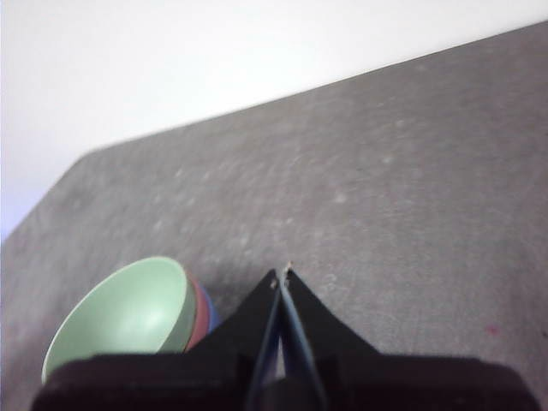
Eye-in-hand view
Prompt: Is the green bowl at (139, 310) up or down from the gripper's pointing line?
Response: down

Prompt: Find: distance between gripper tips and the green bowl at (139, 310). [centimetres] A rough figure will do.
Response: 35 centimeters

